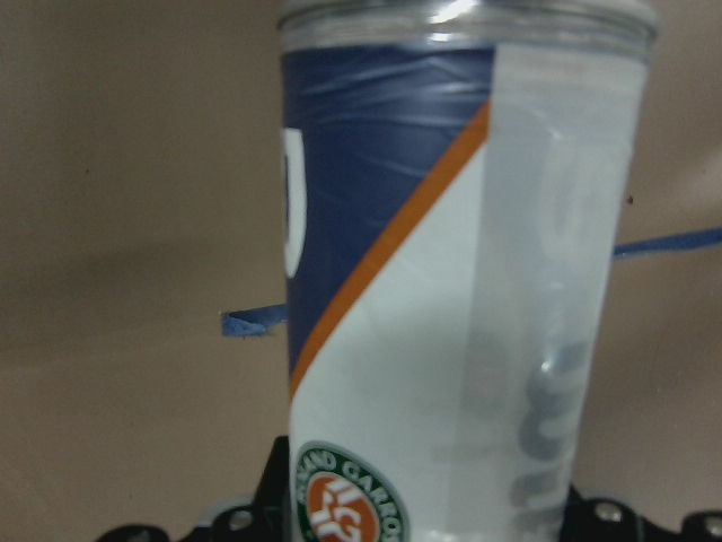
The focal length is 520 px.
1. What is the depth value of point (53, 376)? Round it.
9 inches.
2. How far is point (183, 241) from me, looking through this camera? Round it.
9 inches.
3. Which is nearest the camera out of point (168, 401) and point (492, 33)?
Point (492, 33).
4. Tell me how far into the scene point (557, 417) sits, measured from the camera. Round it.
4 inches.
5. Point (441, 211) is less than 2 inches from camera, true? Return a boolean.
False
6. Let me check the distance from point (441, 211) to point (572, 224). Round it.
1 inch.
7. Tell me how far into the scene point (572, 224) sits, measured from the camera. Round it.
4 inches.
